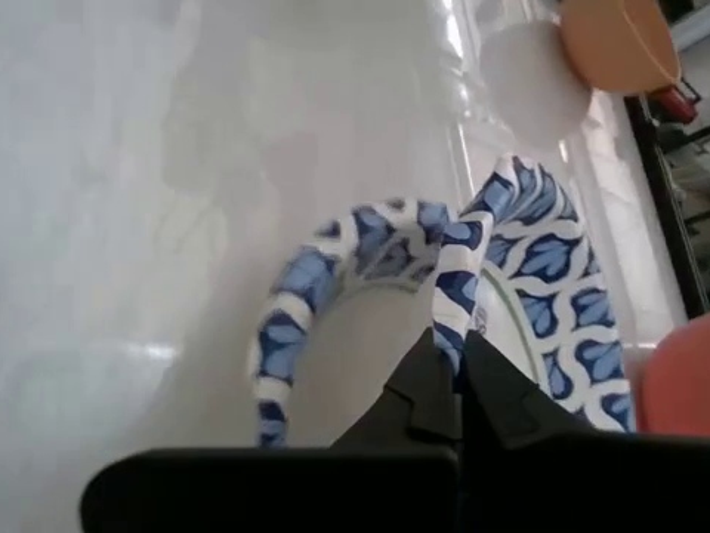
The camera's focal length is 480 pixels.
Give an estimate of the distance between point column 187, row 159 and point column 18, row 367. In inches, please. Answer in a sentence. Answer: The distance separating point column 187, row 159 and point column 18, row 367 is roughly 3.7 in.
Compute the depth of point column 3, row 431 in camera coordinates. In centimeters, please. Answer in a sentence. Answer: From the viewpoint of this photo, point column 3, row 431 is 14.1 cm away.
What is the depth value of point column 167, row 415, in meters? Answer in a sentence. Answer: Relative to the camera, point column 167, row 415 sits at a depth of 0.168 m.
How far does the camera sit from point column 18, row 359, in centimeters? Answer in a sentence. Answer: From where the picture was taken, point column 18, row 359 is about 14.9 cm away.
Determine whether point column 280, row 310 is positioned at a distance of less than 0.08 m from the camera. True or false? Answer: false
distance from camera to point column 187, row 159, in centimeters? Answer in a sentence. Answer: The depth of point column 187, row 159 is 20.0 cm.
